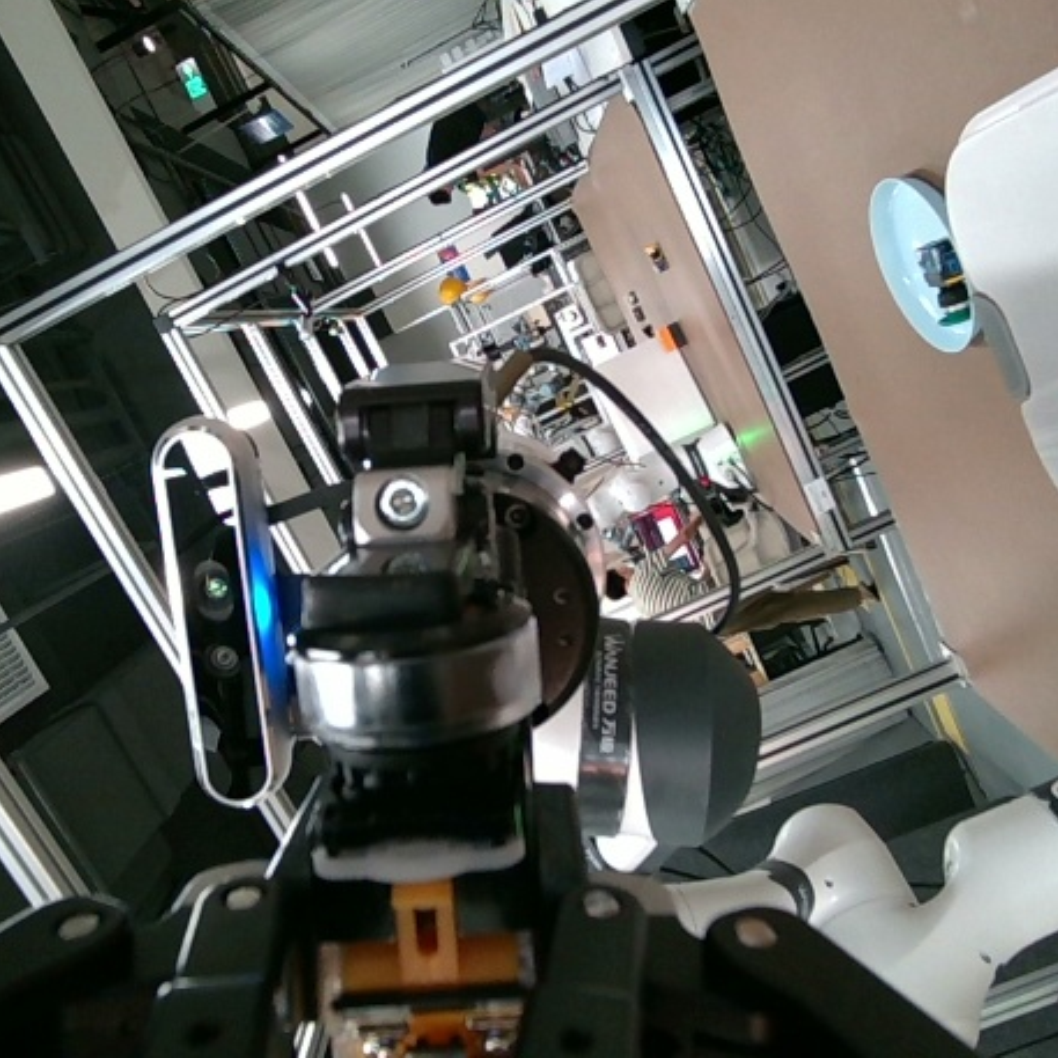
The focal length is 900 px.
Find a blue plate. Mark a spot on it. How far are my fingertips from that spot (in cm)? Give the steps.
Where the fingertips would meet: at (451, 832), depth ~ 16.4 cm
Blue plate: at (908, 211), depth ~ 85.9 cm
Ahead = object depth - fingertip depth = 85.9 - 16.4 = 69.5 cm
Right of the fingertips ~ 39.5 cm
Down from the fingertips ~ -34.4 cm
Straight-line distance = sqrt(ahead**2 + right**2 + down**2) = sqrt(69.5**2 + 39.5**2 + (-34.4)**2) = 87.0 cm
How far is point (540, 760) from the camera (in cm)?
34.5
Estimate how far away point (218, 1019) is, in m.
0.089
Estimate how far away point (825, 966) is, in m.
0.103
